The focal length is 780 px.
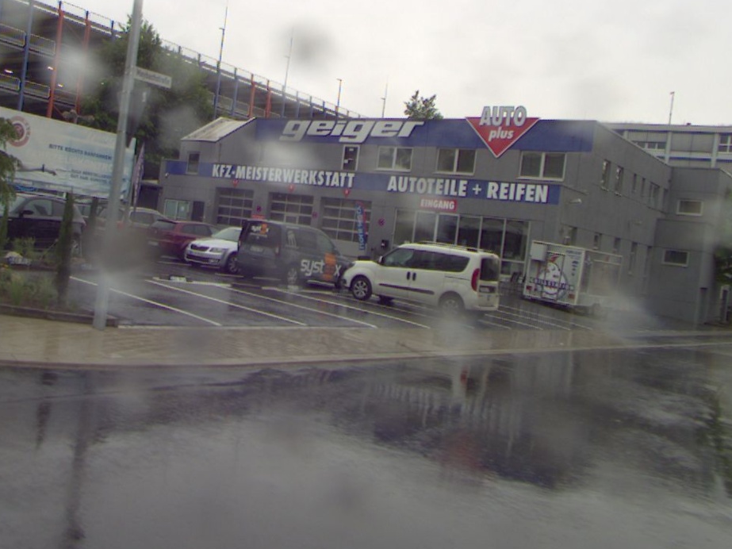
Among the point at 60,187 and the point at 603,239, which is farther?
the point at 603,239

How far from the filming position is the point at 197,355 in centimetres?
933

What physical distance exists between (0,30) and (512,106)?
33.4m

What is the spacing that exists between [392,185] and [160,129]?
20.2m

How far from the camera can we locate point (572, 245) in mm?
37839

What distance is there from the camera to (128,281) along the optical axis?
53.4ft

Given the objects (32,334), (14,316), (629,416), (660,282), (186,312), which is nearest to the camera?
(32,334)

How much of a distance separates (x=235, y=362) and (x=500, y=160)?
37737 mm

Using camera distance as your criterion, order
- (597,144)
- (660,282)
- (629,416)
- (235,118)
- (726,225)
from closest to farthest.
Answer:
(629,416), (597,144), (660,282), (726,225), (235,118)

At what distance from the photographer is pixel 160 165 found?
55.7 m

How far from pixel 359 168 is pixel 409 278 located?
28.8m

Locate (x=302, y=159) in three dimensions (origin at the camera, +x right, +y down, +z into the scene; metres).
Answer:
(-4.32, -7.44, 52.37)

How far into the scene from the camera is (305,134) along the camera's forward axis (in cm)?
5230

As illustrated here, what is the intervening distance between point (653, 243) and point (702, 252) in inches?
111

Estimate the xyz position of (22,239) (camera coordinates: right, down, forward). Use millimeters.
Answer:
(-7008, -648, 15113)

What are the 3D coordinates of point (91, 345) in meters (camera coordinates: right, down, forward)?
(-3.07, 0.78, 8.47)

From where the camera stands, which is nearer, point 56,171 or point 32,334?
point 32,334

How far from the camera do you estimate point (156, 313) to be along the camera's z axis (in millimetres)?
11902

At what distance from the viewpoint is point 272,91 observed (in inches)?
3007

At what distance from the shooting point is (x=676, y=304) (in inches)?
2153

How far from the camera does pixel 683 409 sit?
11.6 m

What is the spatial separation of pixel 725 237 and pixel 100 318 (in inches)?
2203

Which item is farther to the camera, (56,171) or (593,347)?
(593,347)
